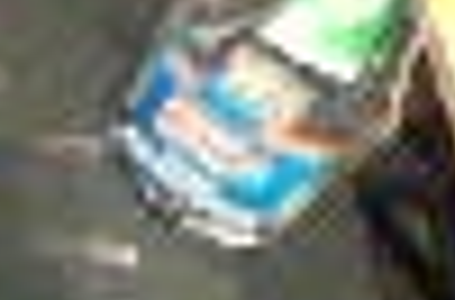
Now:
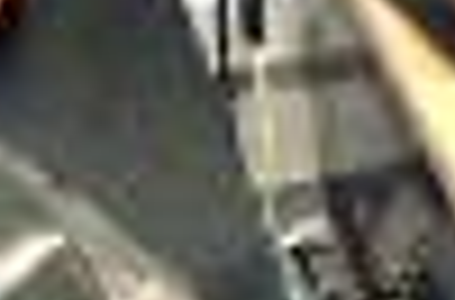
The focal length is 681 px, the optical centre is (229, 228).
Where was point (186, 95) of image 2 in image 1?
out of view
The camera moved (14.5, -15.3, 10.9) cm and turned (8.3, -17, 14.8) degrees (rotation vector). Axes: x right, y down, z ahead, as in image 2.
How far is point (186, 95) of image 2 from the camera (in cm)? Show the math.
In image 1: out of view, so can't triangulate
Estimated depth ≈ 46.0 cm
